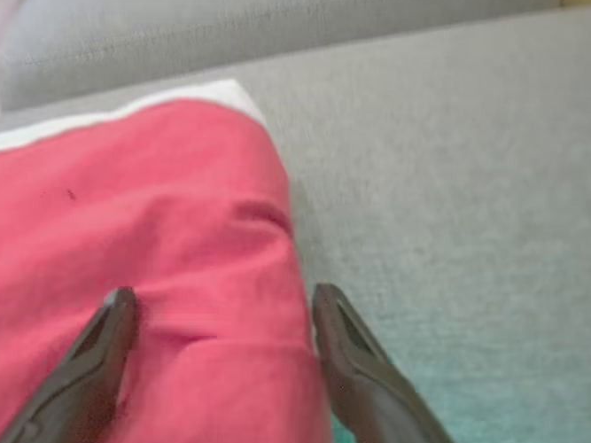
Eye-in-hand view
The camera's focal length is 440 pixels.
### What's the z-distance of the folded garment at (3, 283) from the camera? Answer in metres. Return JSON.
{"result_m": 0.095}

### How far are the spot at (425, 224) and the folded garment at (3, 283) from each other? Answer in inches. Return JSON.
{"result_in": 4.9}

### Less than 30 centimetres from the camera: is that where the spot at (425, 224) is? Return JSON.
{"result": true}

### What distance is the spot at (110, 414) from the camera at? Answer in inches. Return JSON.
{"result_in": 3.1}

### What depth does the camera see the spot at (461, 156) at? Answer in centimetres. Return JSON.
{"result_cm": 17.4}

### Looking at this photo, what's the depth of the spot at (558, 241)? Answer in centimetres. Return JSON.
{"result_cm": 14.3}

